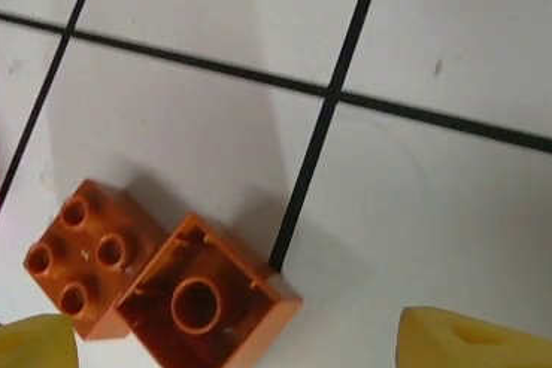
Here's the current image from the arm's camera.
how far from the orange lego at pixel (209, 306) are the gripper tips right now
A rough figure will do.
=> About 55 millimetres
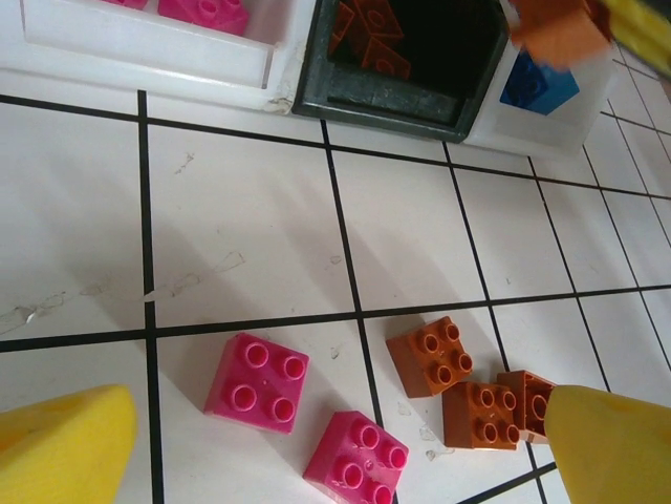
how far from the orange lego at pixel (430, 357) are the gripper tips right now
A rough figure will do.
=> About 120 millimetres
